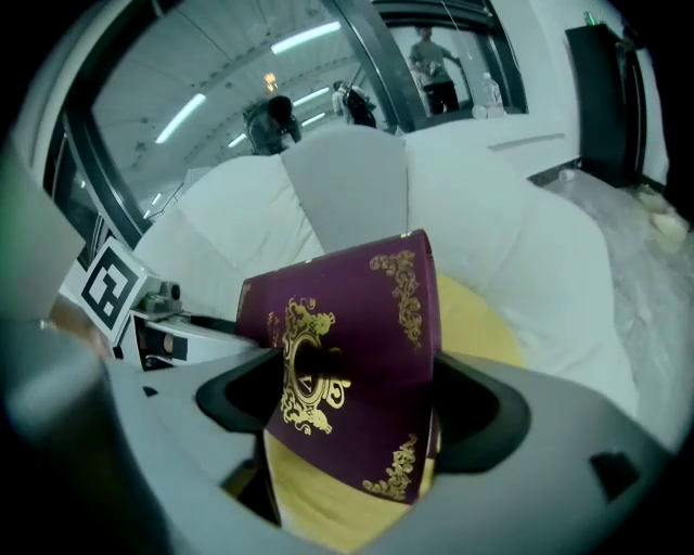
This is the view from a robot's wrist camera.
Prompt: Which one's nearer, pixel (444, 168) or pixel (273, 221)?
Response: pixel (444, 168)

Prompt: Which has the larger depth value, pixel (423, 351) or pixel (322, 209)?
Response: pixel (322, 209)

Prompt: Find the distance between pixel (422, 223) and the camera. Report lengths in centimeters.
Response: about 25.1 centimetres

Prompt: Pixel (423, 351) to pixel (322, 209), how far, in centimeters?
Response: about 27.4 centimetres

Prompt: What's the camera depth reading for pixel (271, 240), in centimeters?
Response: about 26.9 centimetres

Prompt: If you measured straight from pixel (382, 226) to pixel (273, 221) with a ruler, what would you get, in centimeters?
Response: about 19.3 centimetres

